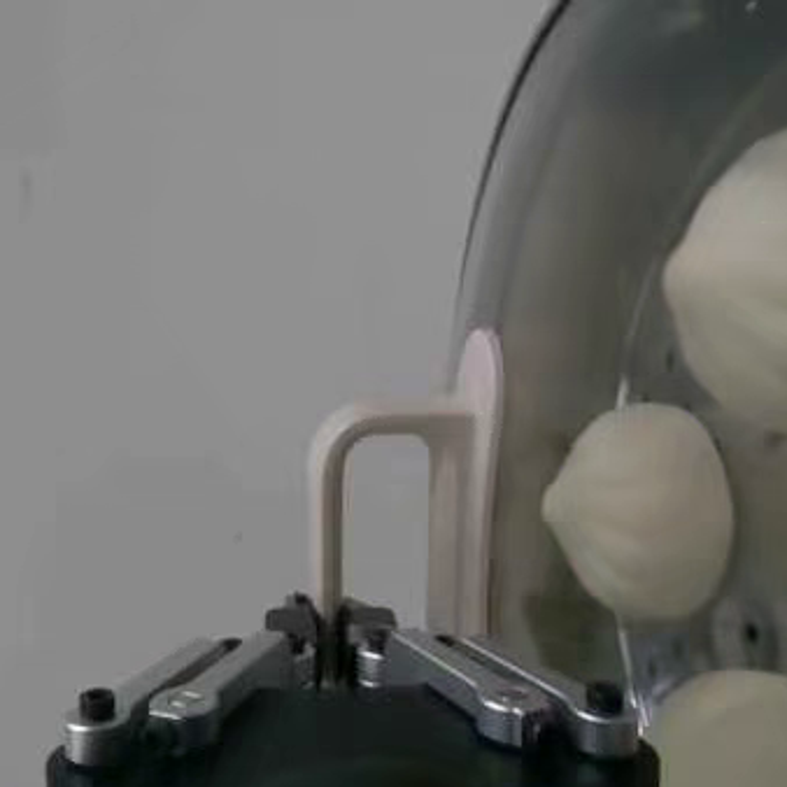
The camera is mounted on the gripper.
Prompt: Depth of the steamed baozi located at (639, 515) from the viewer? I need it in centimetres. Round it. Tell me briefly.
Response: Roughly 25 centimetres.

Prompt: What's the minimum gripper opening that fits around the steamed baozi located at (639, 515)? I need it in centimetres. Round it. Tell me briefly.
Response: It's about 6 centimetres across.

